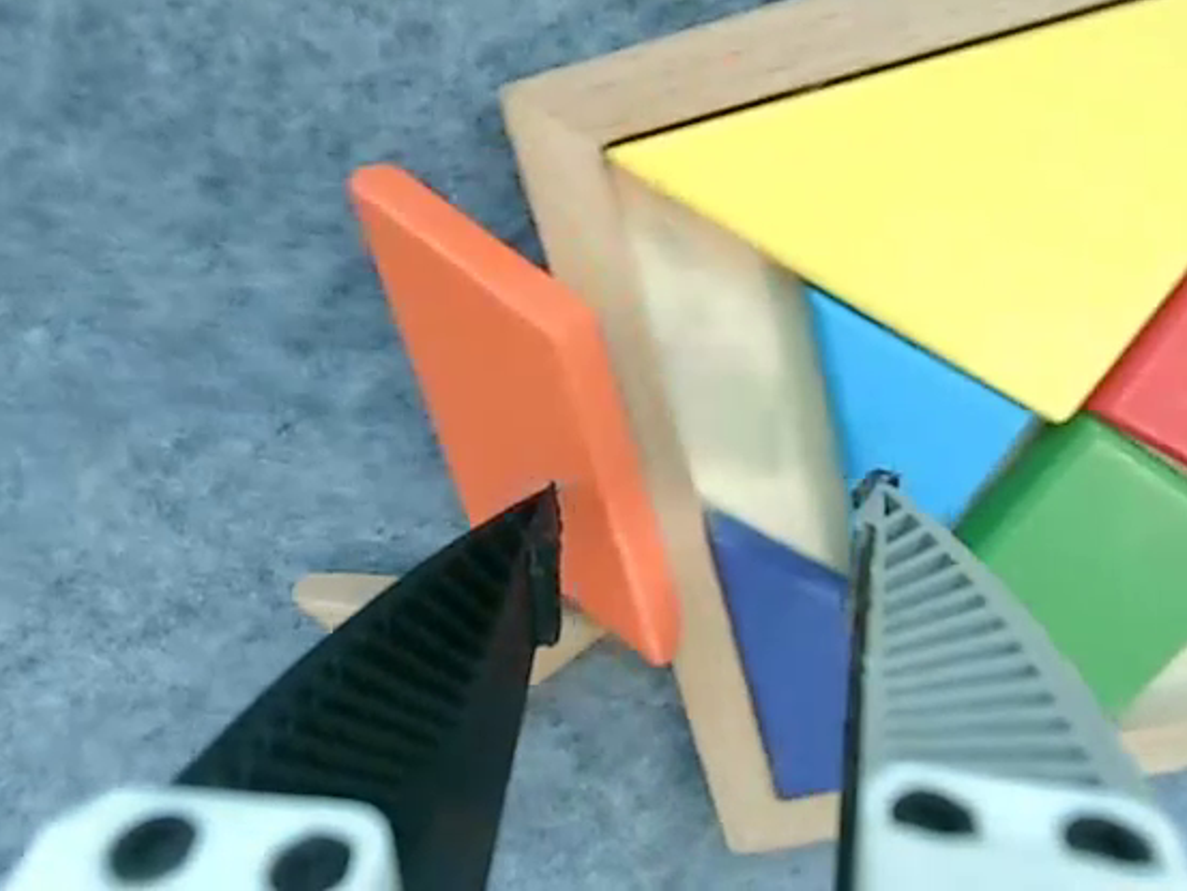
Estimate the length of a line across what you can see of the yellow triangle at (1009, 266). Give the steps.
Physical span ≈ 4.8 cm
Opposite edges: (950, 54), (1053, 420)
Span in the image = √((1053 - 950)² + (420 - 54)²) = 380 px
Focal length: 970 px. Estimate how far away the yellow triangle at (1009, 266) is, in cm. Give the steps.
Distance = focal length × physical span / span in the image = 970 × 4.8 / 380 = 12.3 cm
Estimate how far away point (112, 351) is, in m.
0.135
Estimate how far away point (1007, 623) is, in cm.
9.5
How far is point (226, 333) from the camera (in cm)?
13.4
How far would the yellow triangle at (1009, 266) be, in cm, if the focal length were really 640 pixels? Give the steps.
Distance = focal length × physical span / span in the image = 640 × 4.8 / 380 = 8.1 cm
